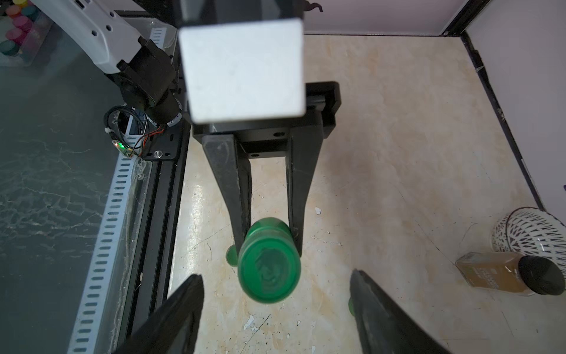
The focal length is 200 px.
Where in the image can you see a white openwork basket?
(526, 232)

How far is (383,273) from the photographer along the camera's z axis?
0.344 m

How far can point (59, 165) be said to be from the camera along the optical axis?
1.266ft

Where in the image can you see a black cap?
[541,275]

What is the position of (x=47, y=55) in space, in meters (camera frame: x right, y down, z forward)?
(-0.553, -0.258, 0.478)

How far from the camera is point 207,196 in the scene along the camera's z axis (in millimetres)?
378

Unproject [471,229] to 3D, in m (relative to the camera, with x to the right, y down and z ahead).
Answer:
(0.369, 0.105, 0.374)

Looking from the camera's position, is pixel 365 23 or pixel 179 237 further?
pixel 365 23

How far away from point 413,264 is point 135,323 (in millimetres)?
471

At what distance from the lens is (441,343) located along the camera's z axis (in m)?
0.313

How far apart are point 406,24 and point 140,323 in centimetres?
91.5

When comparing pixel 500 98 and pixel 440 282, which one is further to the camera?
pixel 500 98

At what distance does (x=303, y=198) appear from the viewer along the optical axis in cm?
12.2

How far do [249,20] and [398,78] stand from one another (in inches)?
22.66

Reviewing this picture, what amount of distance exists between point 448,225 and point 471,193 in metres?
0.090

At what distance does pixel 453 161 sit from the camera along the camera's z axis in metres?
0.421

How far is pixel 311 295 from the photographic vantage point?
32.9 centimetres

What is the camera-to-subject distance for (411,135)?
439 mm
